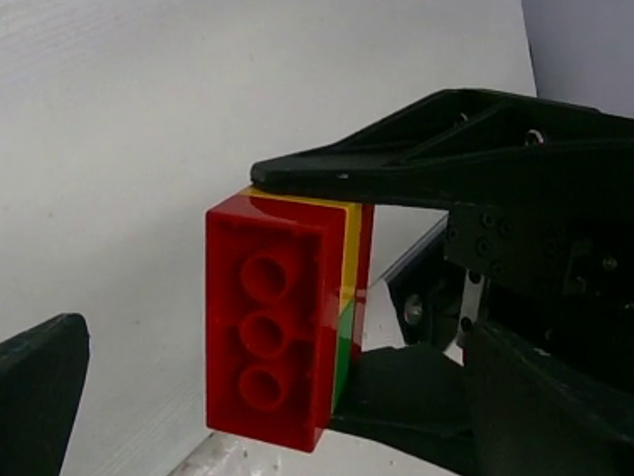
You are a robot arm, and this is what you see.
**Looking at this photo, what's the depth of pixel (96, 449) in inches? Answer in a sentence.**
I'd say 15.5 inches.

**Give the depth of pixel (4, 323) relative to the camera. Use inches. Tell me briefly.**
About 13.7 inches from the camera.

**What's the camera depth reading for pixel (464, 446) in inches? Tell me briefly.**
About 7.5 inches from the camera.

